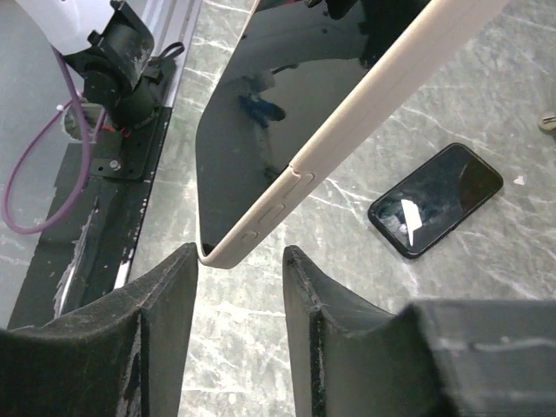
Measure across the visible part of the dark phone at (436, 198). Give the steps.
Real span ≈ 7.6 cm
Endpoints: (414, 171), (457, 225)
Apparent span = sqrt((457 - 414)^2 + (225 - 171)^2) = 69 px
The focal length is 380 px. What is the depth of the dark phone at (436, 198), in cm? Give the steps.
Distance from the camera = focal length * real span / apparent span = 380 * 7.6 / 69 = 41.9 cm
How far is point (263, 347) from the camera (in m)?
0.38
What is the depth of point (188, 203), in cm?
45.5
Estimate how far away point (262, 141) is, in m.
0.11
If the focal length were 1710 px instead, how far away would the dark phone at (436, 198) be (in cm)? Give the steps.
Distance from the camera = focal length * real span / apparent span = 1710 * 7.6 / 69 = 188.3 cm
